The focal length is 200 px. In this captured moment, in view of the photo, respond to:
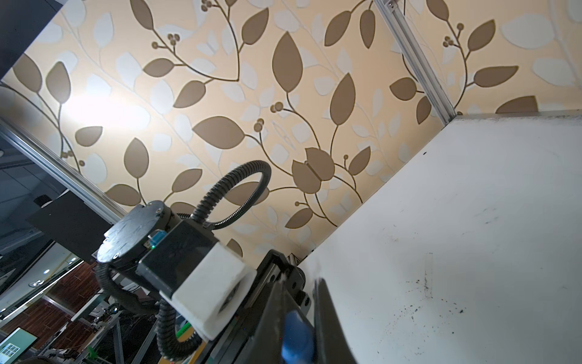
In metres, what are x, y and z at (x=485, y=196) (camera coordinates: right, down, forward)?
(0.379, 0.038, 0.412)

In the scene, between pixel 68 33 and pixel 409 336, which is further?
pixel 68 33

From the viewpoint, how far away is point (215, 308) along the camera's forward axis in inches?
3.49

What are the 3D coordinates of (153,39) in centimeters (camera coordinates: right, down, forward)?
(-40.4, -35.8, 56.7)

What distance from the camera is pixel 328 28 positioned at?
2.047 feet

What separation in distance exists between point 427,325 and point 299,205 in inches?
18.59

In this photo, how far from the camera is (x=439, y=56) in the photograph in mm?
608

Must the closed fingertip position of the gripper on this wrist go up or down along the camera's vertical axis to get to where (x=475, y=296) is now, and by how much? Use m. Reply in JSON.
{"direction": "down", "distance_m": 0.123}

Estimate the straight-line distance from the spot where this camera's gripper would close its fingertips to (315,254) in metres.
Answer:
0.615

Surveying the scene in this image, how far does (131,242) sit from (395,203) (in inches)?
23.05

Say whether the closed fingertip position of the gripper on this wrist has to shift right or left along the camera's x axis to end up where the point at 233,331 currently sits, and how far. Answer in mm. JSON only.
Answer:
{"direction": "left", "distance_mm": 45}

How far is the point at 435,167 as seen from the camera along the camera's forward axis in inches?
22.47

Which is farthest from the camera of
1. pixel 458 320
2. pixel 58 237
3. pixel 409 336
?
pixel 58 237

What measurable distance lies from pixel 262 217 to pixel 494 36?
0.765m

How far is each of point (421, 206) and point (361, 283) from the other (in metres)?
0.232

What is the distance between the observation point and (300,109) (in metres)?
0.664

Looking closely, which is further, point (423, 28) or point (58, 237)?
point (58, 237)

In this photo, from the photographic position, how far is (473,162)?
0.494 meters

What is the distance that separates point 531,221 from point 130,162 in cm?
95.6

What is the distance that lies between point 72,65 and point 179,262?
791 millimetres

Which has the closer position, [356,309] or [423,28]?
[356,309]

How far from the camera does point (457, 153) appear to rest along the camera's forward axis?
549mm

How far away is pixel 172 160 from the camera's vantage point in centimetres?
64.7

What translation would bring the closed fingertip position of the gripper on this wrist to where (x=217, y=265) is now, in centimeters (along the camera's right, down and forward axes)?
(-3.8, -1.0, 0.5)

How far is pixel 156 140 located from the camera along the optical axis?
62.9 centimetres

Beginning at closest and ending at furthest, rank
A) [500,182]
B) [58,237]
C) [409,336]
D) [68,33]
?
[409,336] < [500,182] < [68,33] < [58,237]

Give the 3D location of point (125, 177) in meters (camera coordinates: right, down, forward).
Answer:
(-0.545, 0.003, 0.641)
